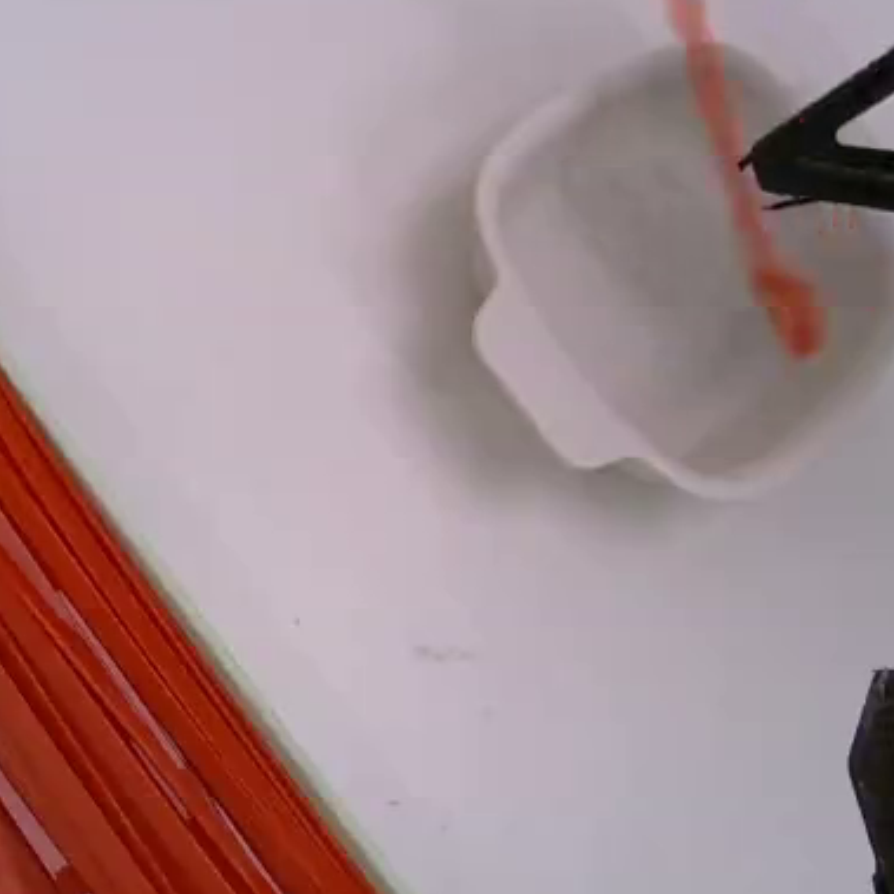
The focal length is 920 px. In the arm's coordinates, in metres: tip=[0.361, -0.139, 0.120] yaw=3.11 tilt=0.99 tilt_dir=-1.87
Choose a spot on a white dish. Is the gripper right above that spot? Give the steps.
White dish: pixel (623, 333)
Where the gripper would land: (178, 802)
Offset right in the picture ≈ 0.147 m
Offset up in the picture ≈ 0.163 m
Picture right, in the arm's axes = (cos(yaw), sin(yaw)) = (cos(3.11), sin(3.11)) = (-1.000, 0.032)
Picture up, in the arm's axes = (-sin(yaw), cos(yaw)) = (-0.032, -1.000)
Move = offset right * picture right + offset up * picture up = 0.147 * (-1.000, 0.032) + 0.163 * (-0.032, -1.000) = (-0.152, -0.158) m
New position = tip + move = (0.361, -0.139) + (-0.152, -0.158) = (0.209, -0.297) m
Length of the move = sqrt((-0.152)^2 + (-0.158)^2) = 0.219 m
Lined up (within 0.02 m)? 0.219 >= 0.02, so no
